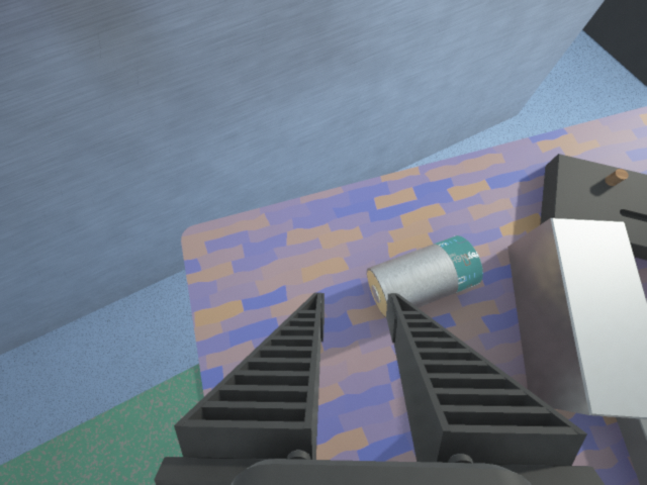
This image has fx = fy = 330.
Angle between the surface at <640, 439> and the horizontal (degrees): 89
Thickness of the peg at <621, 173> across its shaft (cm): 0.8
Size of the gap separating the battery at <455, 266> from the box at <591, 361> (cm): 3.0
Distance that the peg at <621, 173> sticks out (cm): 0.9
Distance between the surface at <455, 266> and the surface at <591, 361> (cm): 7.5
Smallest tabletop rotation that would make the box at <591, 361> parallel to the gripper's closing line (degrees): 87
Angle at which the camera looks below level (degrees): 69
